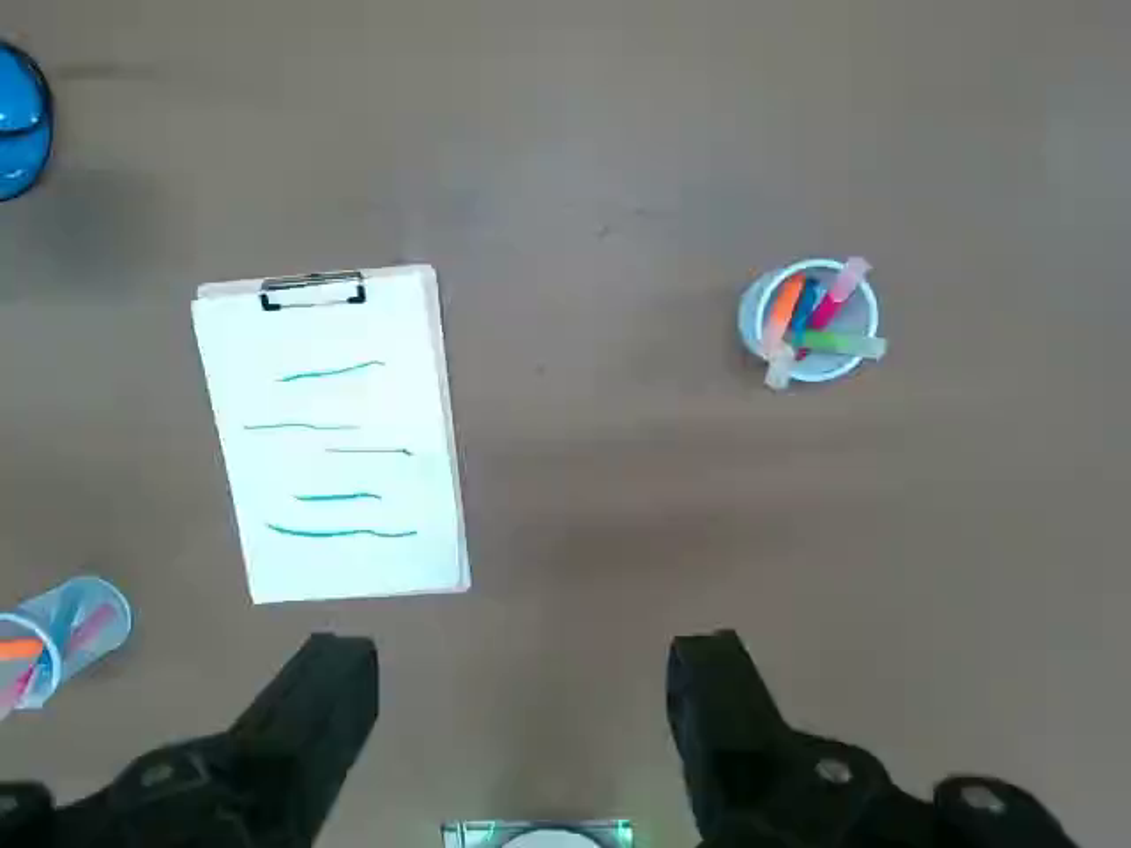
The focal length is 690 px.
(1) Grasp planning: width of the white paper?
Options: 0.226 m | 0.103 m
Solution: 0.226 m
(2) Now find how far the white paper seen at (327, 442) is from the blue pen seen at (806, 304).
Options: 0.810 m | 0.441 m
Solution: 0.441 m
